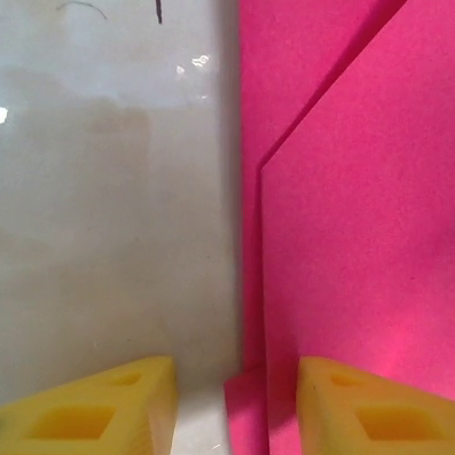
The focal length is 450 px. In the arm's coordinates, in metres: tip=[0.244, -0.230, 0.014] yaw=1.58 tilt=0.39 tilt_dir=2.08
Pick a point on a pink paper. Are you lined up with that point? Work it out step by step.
Pink paper: at (436, 197)
Spot straight below the gripper: (232, 369)
Gap right in the image ≈ 0.043 m
Gap up in the image ≈ 0.036 m
Image right, in the arm's axes = (cos(yaw), sin(yaw)) = (cos(1.58), sin(1.58)) = (-0.009, 1.000)
Image up, in the arm's axes = (-sin(yaw), cos(yaw)) = (-1.000, -0.009)
Move = gap right × image right + gap up × image up = 0.043 × (-0.009, 1.000) + 0.036 × (-1.000, -0.009) = (-0.036, 0.043) m
Target = tip + move = (0.244, -0.230) + (-0.036, 0.043) = (0.208, -0.187) m
Length of the move = √((-0.036)² + 0.043²) = 0.056 m
Lined up (within 0.02 m)? 0.056 ≥ 0.02, so no
